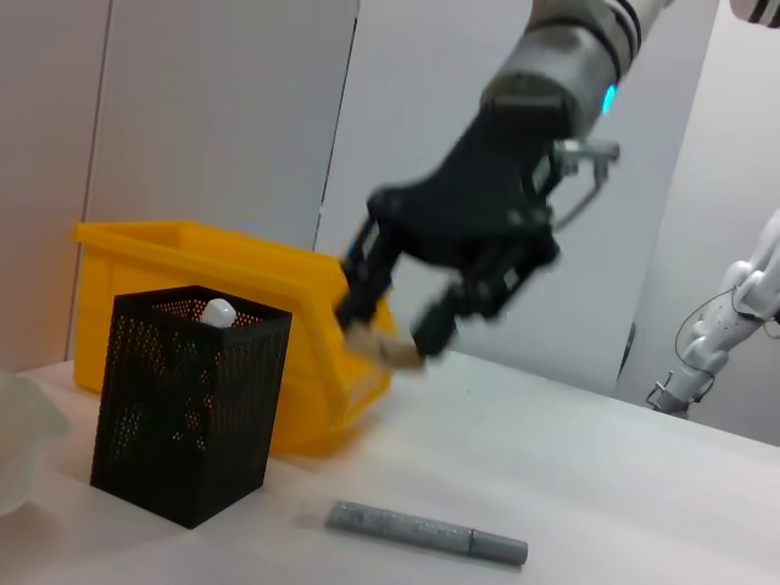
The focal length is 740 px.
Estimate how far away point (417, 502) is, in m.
0.476
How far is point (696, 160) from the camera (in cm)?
251.7
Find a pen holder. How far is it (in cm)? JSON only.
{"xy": [190, 386], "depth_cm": 38.3}
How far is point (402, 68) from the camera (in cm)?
90.5
